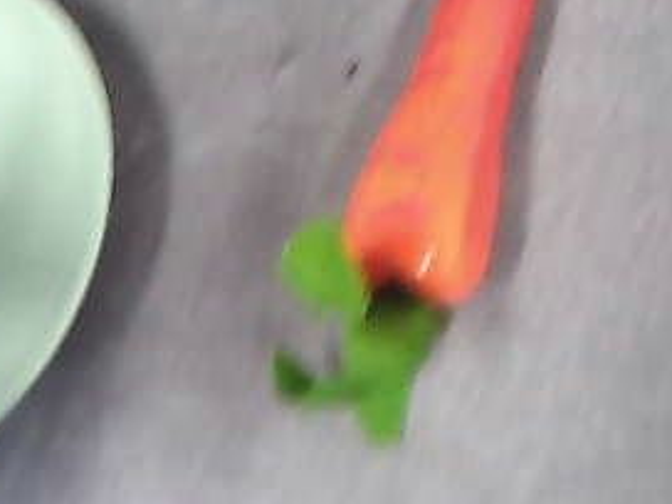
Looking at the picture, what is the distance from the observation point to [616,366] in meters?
0.326

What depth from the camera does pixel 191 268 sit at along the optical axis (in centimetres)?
37.0

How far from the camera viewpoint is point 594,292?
33.5 cm

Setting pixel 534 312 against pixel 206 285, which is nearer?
pixel 534 312

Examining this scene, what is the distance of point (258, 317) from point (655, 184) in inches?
4.86

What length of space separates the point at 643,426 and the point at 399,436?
0.067 m

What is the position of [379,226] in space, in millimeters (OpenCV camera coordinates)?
(12, -7, 315)

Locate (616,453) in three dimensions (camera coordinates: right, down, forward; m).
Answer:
(0.077, 0.056, 0.318)

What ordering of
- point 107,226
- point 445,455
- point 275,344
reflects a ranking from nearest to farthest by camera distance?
point 445,455 → point 275,344 → point 107,226

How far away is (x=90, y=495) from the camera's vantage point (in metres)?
0.349

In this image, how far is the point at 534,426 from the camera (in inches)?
12.80

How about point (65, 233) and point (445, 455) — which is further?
point (65, 233)

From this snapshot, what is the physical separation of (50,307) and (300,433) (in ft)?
0.327

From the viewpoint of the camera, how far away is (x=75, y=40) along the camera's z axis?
0.383 m

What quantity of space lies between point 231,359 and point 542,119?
121 mm

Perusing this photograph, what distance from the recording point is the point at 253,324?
14.05 inches

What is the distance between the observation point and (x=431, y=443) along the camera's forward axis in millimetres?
330

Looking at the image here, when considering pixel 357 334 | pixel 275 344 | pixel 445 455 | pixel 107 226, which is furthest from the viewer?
pixel 107 226

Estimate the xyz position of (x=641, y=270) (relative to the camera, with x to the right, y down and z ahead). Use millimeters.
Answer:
(86, 6, 334)

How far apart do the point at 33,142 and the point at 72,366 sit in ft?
0.294

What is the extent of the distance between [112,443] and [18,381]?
1.48 inches

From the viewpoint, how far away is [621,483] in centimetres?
31.5
